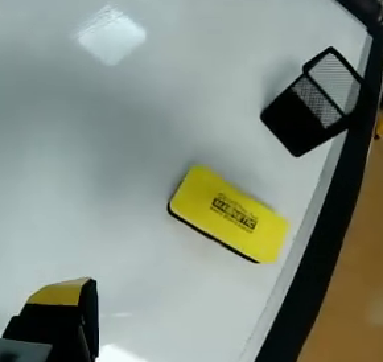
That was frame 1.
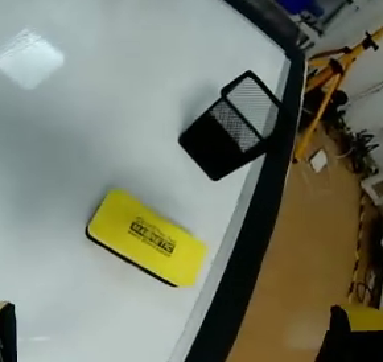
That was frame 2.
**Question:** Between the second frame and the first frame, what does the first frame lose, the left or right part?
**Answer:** right

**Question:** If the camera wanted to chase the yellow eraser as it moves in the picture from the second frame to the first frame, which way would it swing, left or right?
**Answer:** right

